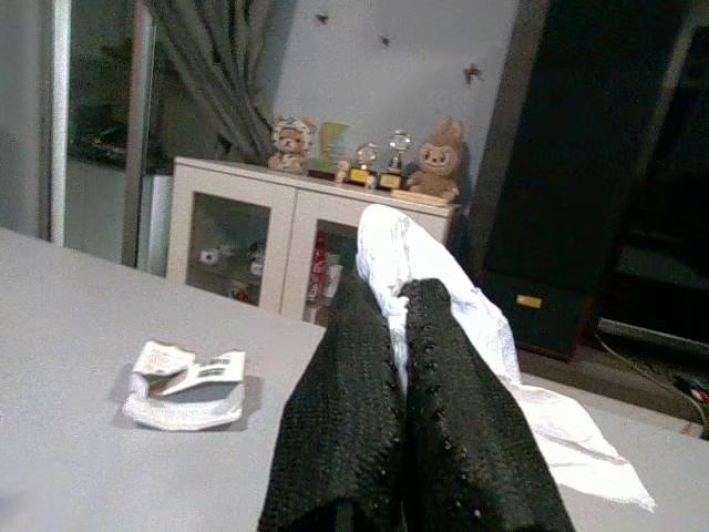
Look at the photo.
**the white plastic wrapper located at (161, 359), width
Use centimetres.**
9.6 cm.

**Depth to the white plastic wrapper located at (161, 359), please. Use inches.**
16.0 in.

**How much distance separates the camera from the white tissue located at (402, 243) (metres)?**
0.110 m.

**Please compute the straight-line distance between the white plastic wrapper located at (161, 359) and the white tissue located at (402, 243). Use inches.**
14.4 in.

